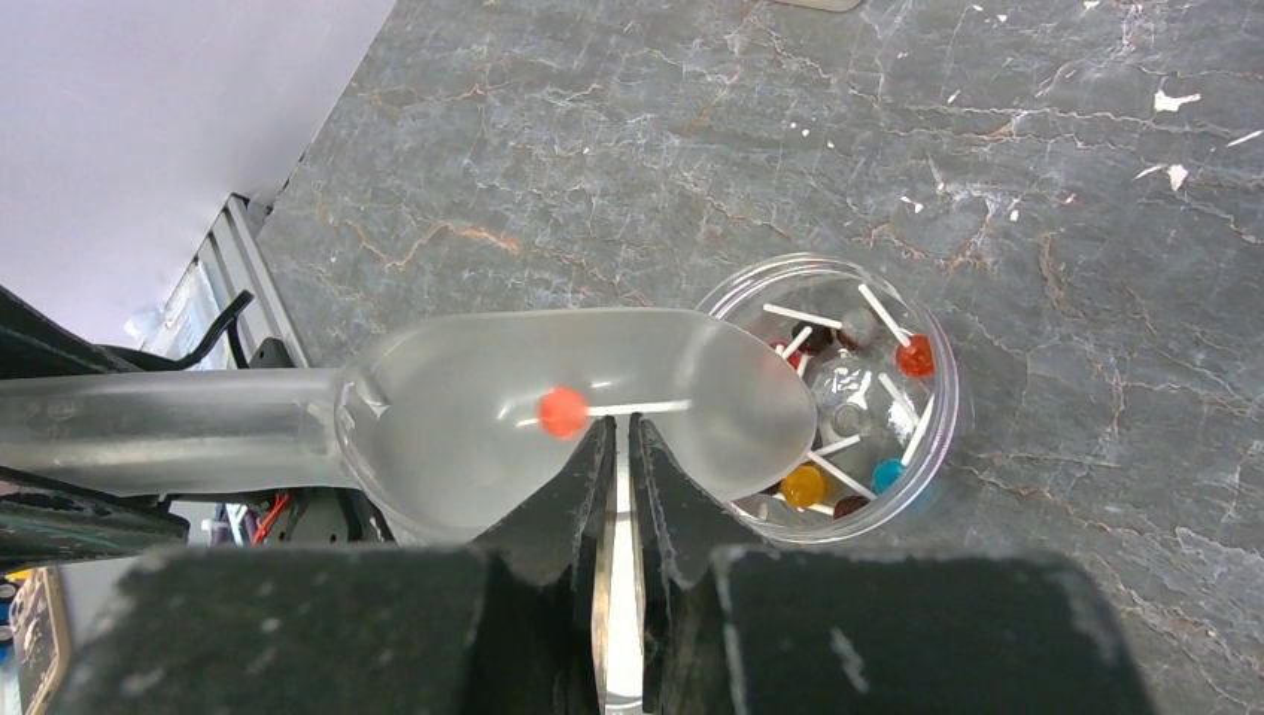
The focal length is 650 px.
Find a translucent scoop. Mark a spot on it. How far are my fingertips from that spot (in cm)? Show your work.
Where the fingertips would meet: at (621, 432), depth ≈ 15.0 cm
Translucent scoop: at (410, 425), depth ≈ 15.5 cm
Ahead = object depth - fingertip depth = 15.5 - 15.0 = 0.5 cm
Right of the fingertips ≈ -5.1 cm
Down from the fingertips ≈ -0.1 cm
Total distance = sqrt(ahead^2 + right^2 + down^2) = sqrt(0.5^2 + (-5.1)^2 + (-0.1)^2) = 5.1 cm
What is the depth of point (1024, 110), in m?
0.220
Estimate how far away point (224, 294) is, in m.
0.560
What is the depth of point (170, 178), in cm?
57.0
